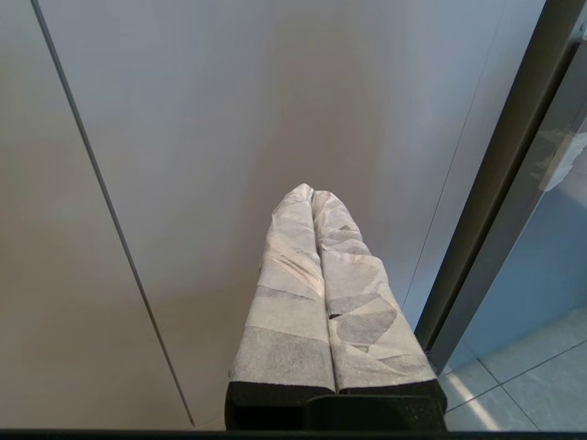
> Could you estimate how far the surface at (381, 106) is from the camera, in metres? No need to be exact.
approx. 0.46 metres
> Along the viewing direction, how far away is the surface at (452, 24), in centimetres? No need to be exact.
approx. 44 centimetres
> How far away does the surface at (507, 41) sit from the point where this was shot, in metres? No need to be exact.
approx. 0.49 metres
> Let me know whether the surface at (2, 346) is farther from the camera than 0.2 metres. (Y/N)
Y
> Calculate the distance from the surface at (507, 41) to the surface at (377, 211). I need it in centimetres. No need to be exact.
approx. 26 centimetres
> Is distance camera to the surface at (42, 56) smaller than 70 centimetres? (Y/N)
Y
